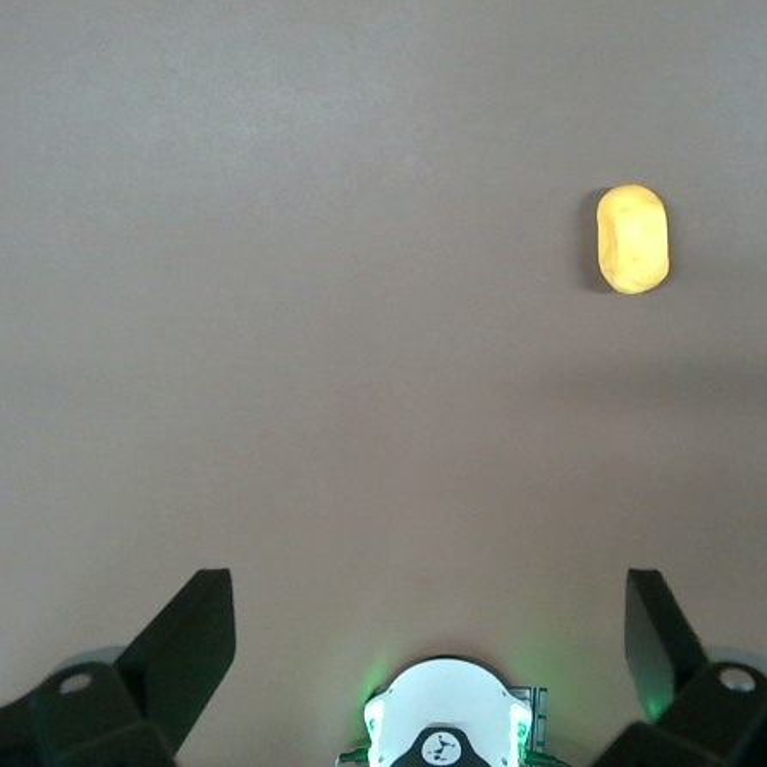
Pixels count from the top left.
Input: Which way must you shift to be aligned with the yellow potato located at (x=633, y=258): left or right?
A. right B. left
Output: A. right
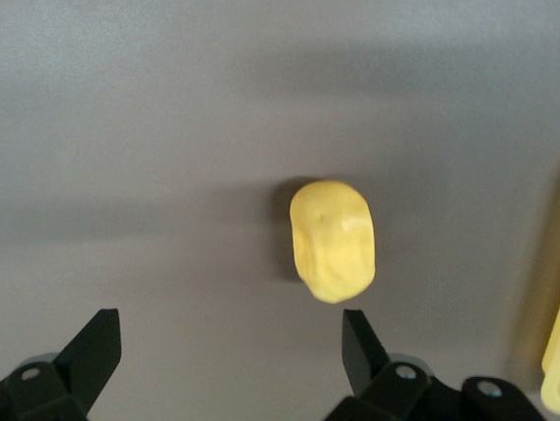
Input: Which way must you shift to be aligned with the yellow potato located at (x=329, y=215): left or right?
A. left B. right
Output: B. right
